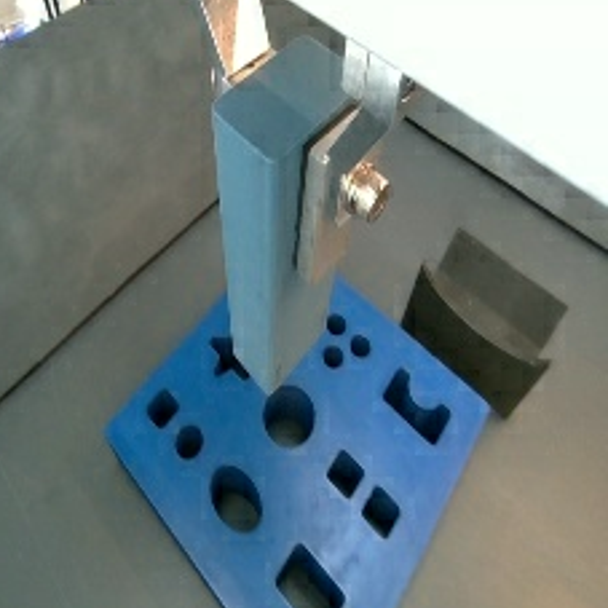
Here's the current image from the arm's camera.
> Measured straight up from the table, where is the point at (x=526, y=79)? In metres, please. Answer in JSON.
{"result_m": 0.33}
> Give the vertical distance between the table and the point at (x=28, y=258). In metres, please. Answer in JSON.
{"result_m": 0.06}
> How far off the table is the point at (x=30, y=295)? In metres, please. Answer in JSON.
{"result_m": 0.04}
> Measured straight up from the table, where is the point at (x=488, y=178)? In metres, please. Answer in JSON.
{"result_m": 0.00}
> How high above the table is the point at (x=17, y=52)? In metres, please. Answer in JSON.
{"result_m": 0.16}
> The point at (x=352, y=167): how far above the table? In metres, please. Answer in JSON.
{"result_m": 0.29}
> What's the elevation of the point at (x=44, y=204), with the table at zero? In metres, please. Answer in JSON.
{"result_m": 0.08}
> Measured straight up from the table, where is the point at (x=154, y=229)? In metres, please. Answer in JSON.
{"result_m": 0.02}
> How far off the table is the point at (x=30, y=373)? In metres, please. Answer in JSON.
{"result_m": 0.00}
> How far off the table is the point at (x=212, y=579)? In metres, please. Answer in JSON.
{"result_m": 0.05}
